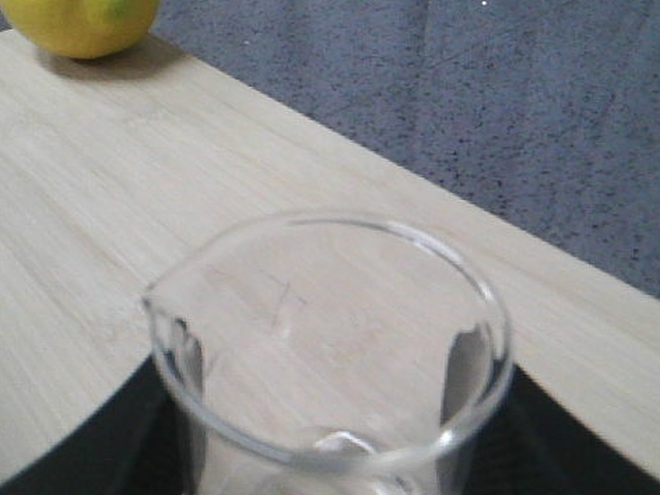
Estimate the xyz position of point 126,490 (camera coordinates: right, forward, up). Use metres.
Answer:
(-0.022, 0.078, -0.026)

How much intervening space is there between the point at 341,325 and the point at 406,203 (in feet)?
0.326

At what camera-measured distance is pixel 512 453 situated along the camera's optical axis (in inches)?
3.49

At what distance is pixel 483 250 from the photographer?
196 millimetres

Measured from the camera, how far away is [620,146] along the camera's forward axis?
27.1 cm

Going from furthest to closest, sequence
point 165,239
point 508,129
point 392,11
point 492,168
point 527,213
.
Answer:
point 392,11, point 508,129, point 492,168, point 527,213, point 165,239

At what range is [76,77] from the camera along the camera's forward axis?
11.29 inches

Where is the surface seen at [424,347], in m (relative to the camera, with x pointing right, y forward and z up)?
(0.016, 0.120, -0.017)

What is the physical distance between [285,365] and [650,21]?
13.29 inches

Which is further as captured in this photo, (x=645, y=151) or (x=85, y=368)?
(x=645, y=151)

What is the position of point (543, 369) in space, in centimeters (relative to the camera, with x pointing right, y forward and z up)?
(4.9, 16.1, -2.8)

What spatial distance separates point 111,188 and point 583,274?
15.0 cm

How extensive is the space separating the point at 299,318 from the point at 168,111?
17.1cm

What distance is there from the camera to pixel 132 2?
0.281 m

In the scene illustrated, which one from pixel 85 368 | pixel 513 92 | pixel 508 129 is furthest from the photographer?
pixel 513 92

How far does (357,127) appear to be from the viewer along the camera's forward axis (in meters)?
0.289

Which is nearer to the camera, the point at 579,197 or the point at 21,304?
the point at 21,304

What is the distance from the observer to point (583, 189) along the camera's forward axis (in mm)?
248

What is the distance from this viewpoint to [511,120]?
0.949ft

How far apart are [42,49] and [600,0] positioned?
310 mm

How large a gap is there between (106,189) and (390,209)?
9.5cm

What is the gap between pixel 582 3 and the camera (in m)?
0.395

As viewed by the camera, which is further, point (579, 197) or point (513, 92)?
point (513, 92)
